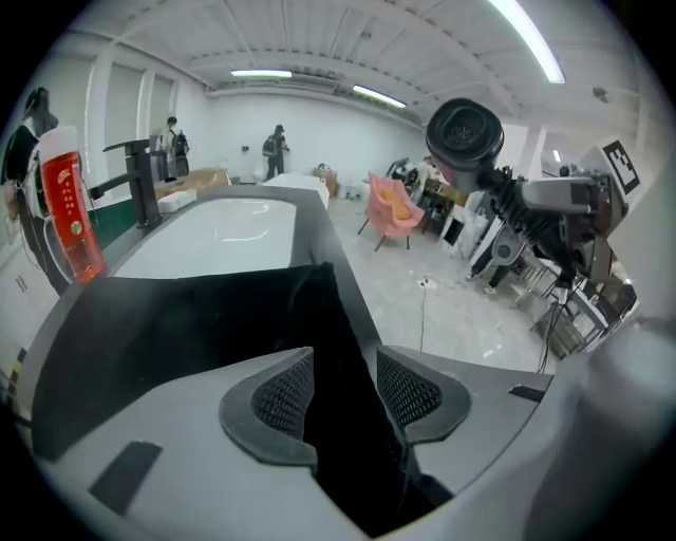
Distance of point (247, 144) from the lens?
10.0 feet.
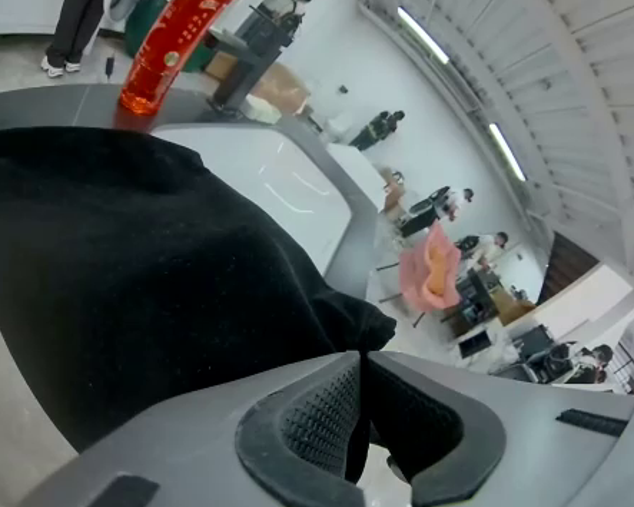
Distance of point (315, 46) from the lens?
11.3 feet.
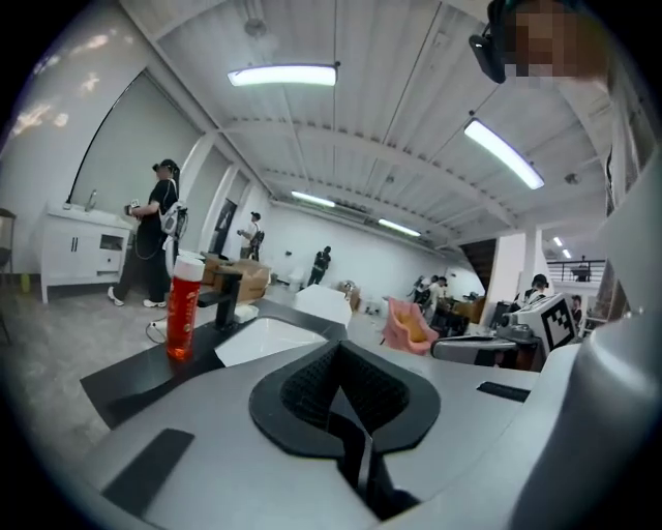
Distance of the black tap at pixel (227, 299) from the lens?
1.2 feet.
